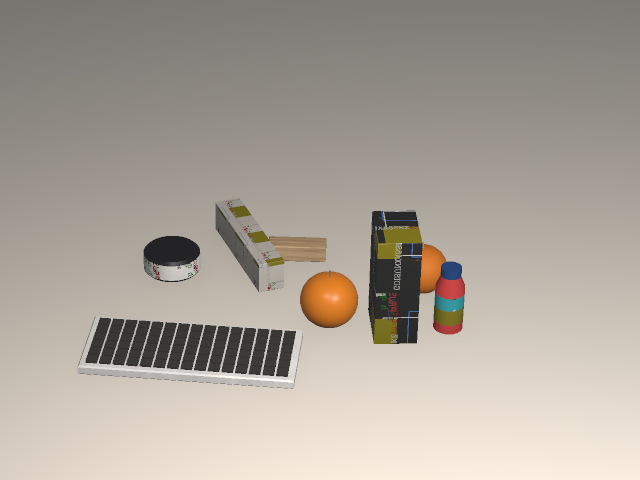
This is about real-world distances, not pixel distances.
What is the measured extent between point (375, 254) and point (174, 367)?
12.70 inches

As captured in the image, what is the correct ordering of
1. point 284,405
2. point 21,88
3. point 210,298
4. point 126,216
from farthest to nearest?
point 21,88 → point 126,216 → point 210,298 → point 284,405

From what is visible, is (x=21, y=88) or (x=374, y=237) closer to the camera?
(x=374, y=237)

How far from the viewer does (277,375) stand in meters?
2.777

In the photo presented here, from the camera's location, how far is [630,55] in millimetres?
3719

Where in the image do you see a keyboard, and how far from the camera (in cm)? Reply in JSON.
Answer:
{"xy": [192, 352], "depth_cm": 281.8}

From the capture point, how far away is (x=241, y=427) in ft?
8.850

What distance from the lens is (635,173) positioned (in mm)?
3330

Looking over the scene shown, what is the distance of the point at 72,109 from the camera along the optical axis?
3.483 m

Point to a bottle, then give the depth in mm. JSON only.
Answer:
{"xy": [449, 299], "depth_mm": 2872}

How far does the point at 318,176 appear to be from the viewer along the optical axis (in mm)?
3297

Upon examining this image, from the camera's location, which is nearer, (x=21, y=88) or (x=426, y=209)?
(x=426, y=209)

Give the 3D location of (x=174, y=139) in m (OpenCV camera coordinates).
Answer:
(-0.245, -0.169, 3.397)

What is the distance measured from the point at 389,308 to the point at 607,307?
13.79 inches

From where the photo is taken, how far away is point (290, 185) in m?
3.269

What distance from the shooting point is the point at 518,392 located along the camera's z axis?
2782 mm

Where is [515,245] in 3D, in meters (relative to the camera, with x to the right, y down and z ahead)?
(0.303, 0.009, 3.122)

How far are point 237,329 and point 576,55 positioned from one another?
1.130 metres

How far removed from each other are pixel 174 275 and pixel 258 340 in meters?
0.217
